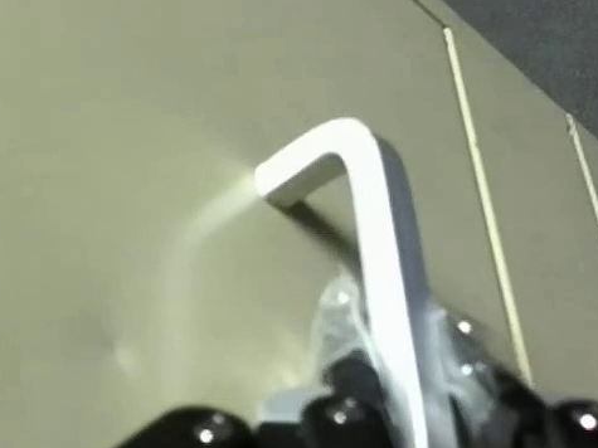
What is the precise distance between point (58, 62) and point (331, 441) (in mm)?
92

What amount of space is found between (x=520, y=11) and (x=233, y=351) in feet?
6.17

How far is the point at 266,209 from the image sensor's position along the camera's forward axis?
196mm

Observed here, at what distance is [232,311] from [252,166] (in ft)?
0.13

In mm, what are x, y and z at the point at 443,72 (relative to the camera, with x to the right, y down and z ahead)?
(48, -50, 320)

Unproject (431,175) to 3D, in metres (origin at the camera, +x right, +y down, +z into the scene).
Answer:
(0.038, -0.014, 0.274)

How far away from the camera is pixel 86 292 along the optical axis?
0.15m

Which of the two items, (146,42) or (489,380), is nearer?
(489,380)

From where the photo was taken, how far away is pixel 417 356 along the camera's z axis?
14.7cm

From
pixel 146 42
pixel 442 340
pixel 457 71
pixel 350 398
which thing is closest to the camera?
pixel 350 398

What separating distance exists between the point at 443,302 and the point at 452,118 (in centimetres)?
8.5

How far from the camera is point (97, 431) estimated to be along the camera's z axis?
0.448 feet

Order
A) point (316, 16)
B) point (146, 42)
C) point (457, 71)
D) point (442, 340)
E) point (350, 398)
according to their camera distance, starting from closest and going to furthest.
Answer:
point (350, 398)
point (442, 340)
point (146, 42)
point (316, 16)
point (457, 71)

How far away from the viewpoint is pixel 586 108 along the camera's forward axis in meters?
1.71

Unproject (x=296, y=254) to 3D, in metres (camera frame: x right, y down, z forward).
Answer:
(-0.001, 0.007, 0.197)

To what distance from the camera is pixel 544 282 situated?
0.30 meters

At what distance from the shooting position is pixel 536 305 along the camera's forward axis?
0.29 metres

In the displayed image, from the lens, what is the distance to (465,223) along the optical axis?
0.28m

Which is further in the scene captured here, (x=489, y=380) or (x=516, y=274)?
(x=516, y=274)

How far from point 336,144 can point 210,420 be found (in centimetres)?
7.7

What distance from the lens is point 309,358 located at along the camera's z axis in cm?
18.1

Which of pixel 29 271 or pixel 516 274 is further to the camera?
pixel 516 274

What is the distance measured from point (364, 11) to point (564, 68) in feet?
5.20
